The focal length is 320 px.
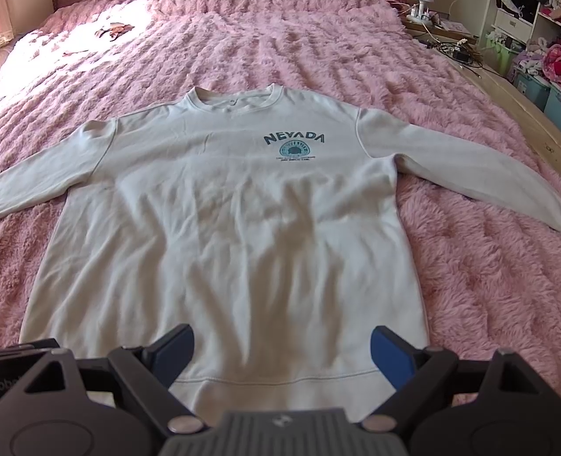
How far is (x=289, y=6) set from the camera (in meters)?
1.43

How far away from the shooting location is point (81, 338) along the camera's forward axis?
1.015 ft

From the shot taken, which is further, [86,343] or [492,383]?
[86,343]

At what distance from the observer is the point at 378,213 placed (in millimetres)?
433

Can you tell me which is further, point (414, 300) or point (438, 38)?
point (438, 38)

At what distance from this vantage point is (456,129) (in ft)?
1.95

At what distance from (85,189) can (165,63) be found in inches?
22.69

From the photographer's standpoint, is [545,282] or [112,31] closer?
[545,282]

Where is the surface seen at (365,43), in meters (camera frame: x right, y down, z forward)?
(0.286, -0.633, 0.973)

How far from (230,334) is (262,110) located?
1.460 feet

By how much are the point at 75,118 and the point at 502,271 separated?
88.8 centimetres

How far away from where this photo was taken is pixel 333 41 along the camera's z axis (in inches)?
40.11

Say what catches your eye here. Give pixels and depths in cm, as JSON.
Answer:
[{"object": "white long-sleeved sweatshirt", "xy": [234, 228], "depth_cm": 40.9}, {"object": "pink fluffy bedspread", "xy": [485, 264], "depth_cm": 36.7}]

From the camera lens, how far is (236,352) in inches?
12.25

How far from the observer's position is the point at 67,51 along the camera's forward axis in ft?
3.70

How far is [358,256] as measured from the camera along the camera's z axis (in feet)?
1.29

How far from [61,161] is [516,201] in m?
0.82

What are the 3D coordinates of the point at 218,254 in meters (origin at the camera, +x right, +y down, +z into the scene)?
(-0.074, 0.031, 0.386)
